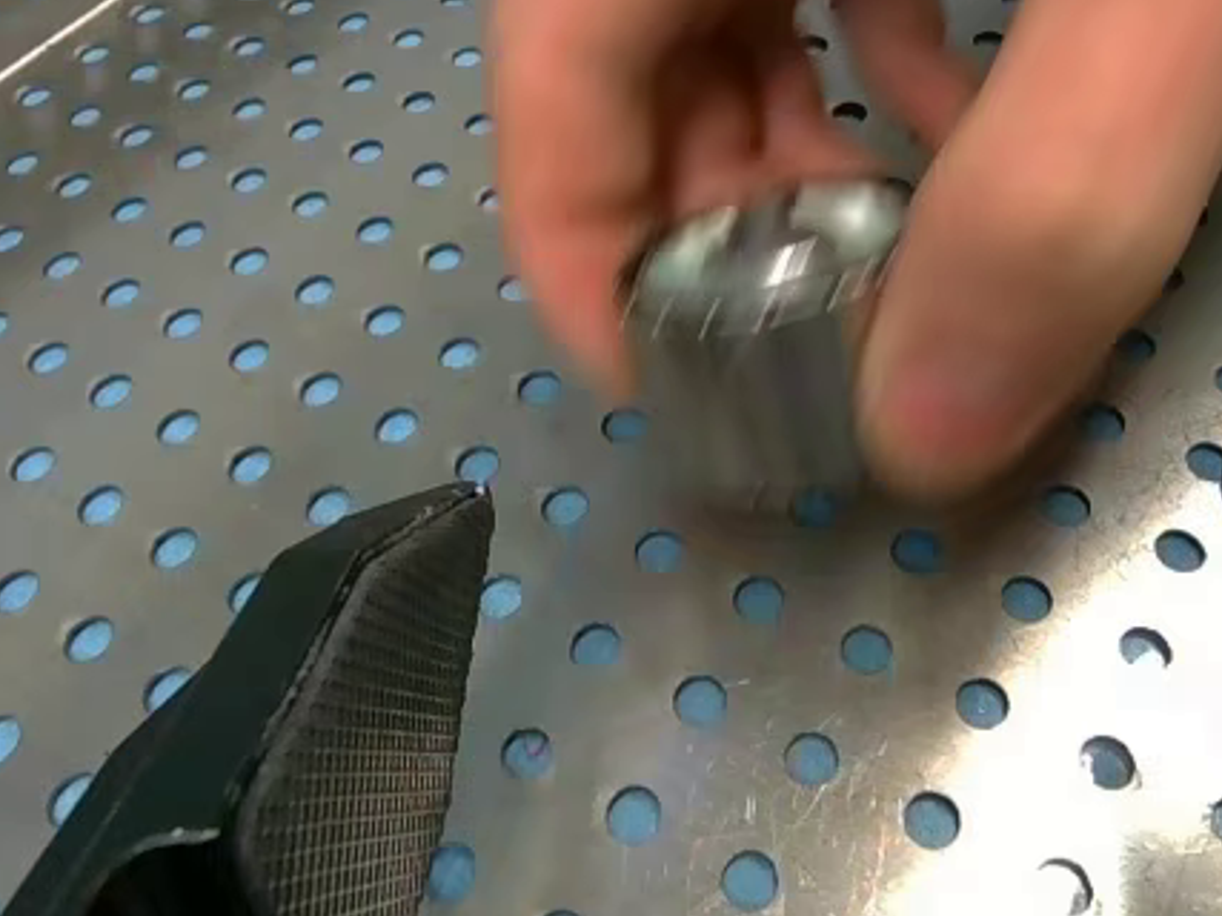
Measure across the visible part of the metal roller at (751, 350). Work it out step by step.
Real span ≈ 4.1 cm
Edge pixels: (727, 502), (777, 197)
Span in the image = √((777 − 727)² + (502 − 197)²) = 309 px
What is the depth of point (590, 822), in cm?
15.0
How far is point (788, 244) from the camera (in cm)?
13.4
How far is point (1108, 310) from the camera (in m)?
0.10
